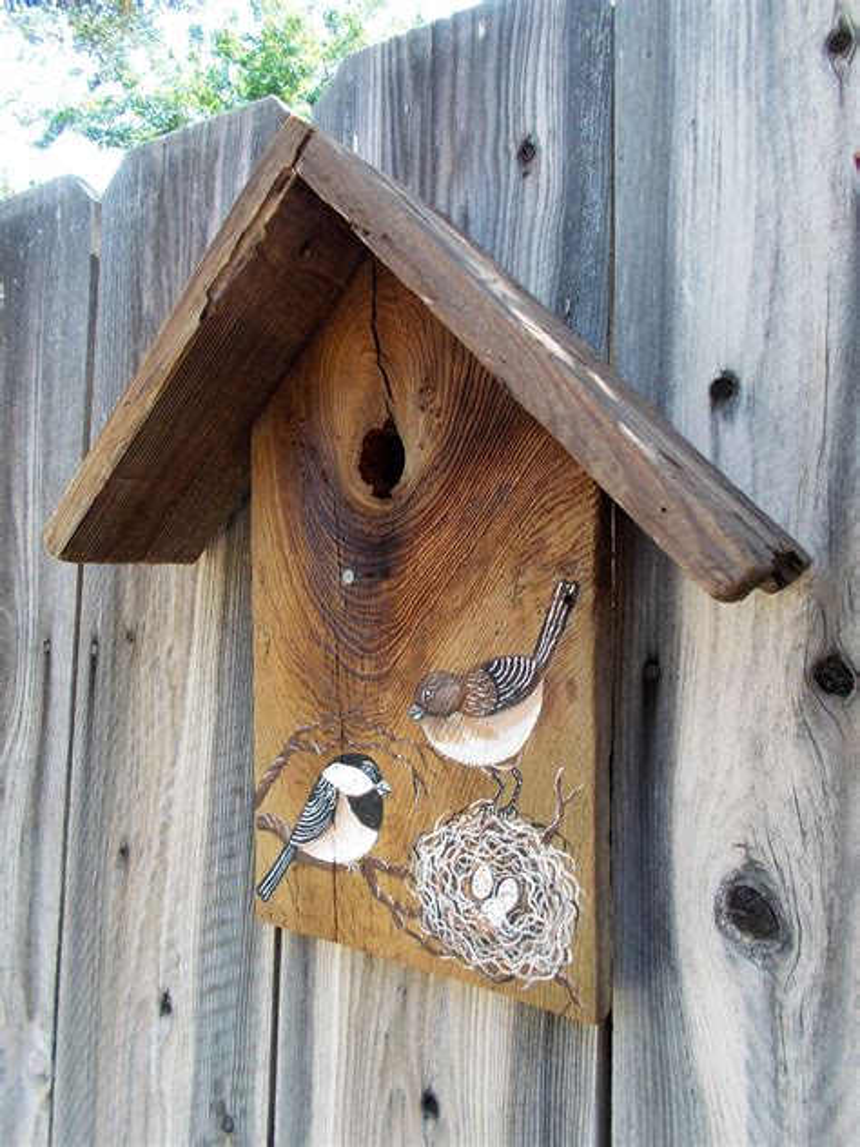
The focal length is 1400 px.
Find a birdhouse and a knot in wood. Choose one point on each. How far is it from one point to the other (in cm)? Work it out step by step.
Birdhouse: at (410, 568), depth: about 57.0 cm
Knot in wood: at (752, 913), depth: about 53.6 cm
Gap in the image plane: about 18.6 cm
Depth gap = 57.0 - 53.6 = 3.4 cm
Total distance = sqrt(gap in the image plane^2 + depth gap^2) = sqrt(18.6^2 + 3.4^2) = 18.9 cm
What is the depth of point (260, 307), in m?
0.573
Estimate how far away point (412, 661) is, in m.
0.570
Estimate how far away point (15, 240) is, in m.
0.797
